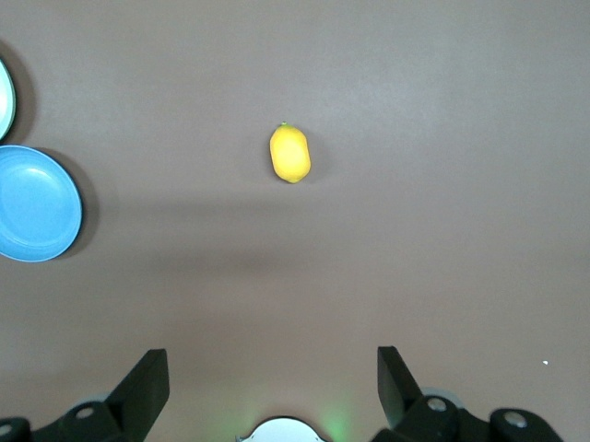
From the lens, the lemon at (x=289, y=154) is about 0.522 m away.
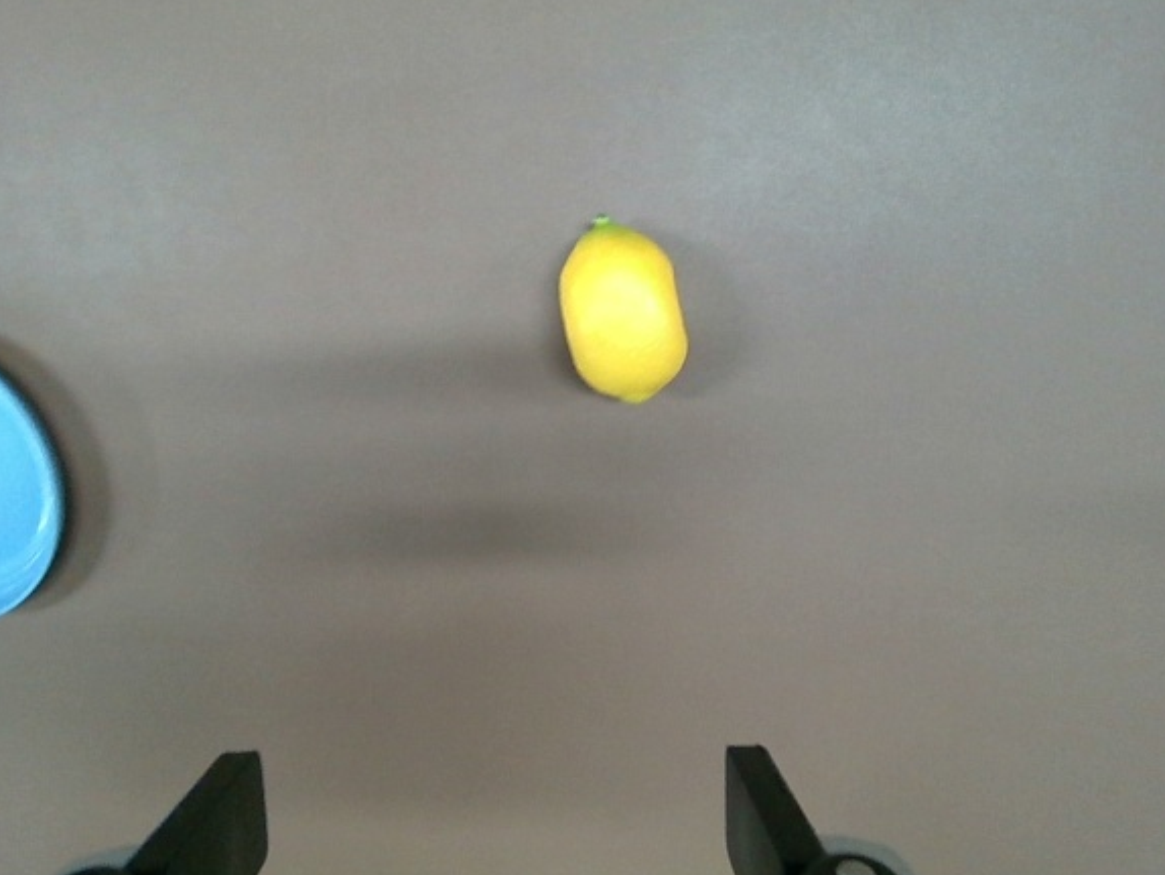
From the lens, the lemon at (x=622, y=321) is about 0.369 m away.
